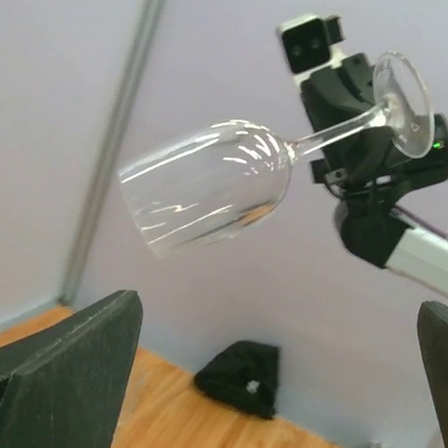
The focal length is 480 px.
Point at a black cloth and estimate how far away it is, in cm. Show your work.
Pixel: (241, 375)
Opposite edges: (201, 369), (279, 384)
Apparent size = √((279 - 201)² + (384 - 369)²) = 79 px
Real size ≈ 15.8 cm
Distance from the camera = focal length · real size / apparent size = 480 · 15.8 / 79 = 96.0 cm
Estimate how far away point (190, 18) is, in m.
0.910
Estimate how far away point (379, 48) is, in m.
0.837
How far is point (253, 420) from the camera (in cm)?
90.3
